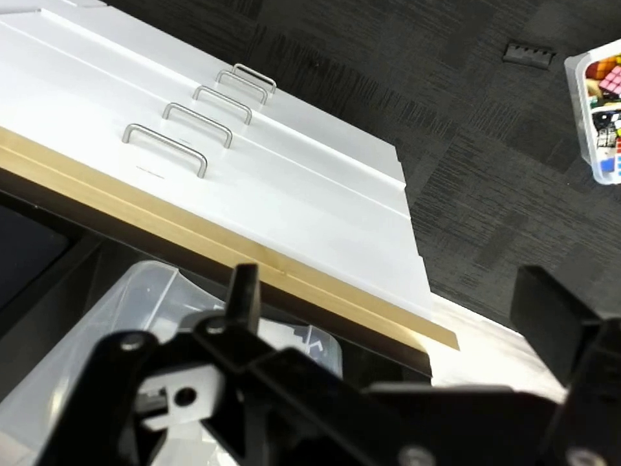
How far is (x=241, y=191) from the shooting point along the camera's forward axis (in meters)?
0.64

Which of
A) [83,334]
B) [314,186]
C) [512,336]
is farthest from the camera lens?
[512,336]

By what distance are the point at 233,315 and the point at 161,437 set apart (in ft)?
0.11

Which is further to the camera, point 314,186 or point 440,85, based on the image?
point 440,85

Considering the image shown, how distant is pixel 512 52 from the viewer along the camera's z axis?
123.9 centimetres

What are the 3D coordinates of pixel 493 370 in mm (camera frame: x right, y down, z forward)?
(597, 449, 1563)

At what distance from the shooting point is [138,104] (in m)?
0.74

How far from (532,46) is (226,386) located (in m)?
1.37

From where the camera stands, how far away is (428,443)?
72 mm

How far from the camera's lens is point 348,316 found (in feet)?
1.75

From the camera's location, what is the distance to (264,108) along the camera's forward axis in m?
1.02

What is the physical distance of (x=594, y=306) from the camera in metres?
1.56

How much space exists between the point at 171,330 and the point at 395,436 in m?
0.42

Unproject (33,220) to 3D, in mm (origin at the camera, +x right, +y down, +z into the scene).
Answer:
(-275, -12, 465)

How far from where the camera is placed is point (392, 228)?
2.537 feet

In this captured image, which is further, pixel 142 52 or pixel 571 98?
pixel 571 98

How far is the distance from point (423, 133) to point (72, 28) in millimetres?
911

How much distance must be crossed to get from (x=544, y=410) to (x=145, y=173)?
546 mm

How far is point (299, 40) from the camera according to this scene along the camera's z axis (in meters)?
1.28

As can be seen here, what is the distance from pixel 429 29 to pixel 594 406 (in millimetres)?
1310

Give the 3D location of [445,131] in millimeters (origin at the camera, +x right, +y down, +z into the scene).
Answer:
(380, -288, 1353)

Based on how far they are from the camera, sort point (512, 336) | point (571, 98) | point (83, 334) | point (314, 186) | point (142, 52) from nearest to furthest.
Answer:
point (83, 334) < point (314, 186) < point (142, 52) < point (571, 98) < point (512, 336)

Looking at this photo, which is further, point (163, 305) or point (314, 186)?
point (314, 186)
